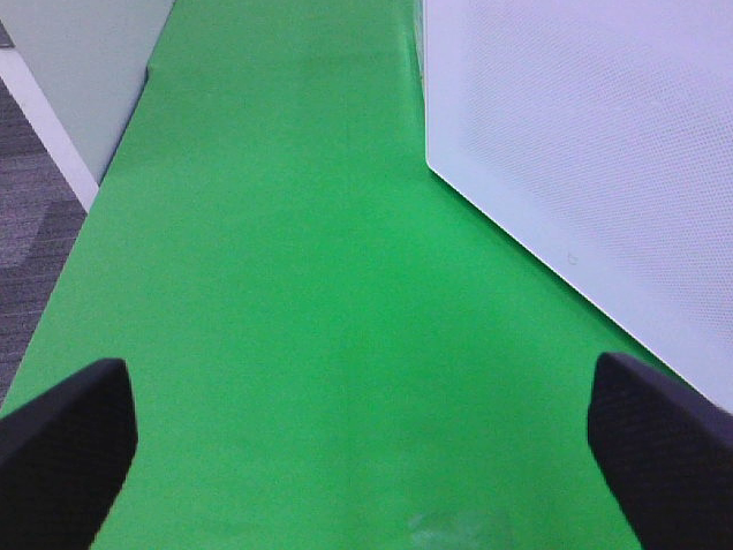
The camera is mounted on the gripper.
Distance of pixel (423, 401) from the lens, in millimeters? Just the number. 408
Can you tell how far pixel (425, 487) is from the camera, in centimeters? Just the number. 36.9
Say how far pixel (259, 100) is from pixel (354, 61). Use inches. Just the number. 5.4
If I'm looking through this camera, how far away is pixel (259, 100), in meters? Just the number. 0.697
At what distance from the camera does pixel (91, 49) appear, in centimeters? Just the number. 64.3
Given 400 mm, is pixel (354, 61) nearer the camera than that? no
